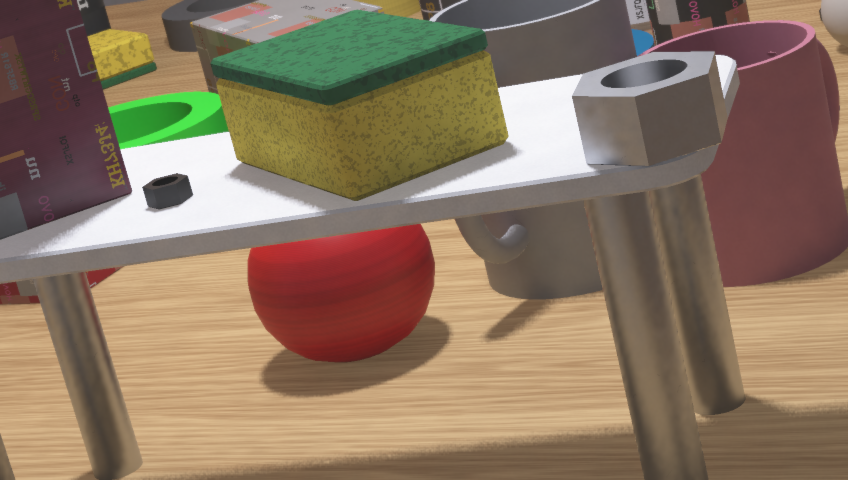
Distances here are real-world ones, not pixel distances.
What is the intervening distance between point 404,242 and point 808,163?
157 mm

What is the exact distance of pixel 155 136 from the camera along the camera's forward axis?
1.029 metres

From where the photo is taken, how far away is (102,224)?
24.83 inches

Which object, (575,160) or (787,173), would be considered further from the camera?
(787,173)

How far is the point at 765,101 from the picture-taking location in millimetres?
758

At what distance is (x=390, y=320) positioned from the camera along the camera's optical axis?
2.546 feet

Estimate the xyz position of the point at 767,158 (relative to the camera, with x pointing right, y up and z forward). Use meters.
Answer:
(0.129, 0.031, 0.764)

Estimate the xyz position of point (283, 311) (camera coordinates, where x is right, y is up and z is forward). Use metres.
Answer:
(-0.054, -0.027, 0.775)

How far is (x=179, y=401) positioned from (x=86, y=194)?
17.5 cm

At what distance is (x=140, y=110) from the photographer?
110.4 centimetres

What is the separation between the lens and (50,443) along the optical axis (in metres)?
0.796

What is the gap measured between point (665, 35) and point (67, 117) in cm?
38.8

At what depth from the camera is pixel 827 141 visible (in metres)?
0.780

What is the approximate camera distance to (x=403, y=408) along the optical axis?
74.6 cm

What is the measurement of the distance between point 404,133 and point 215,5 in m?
0.957

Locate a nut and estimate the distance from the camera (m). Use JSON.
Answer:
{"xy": [650, 108], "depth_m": 0.552}

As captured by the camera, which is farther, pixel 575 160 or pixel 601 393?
pixel 601 393

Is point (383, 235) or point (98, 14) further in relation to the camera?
point (98, 14)
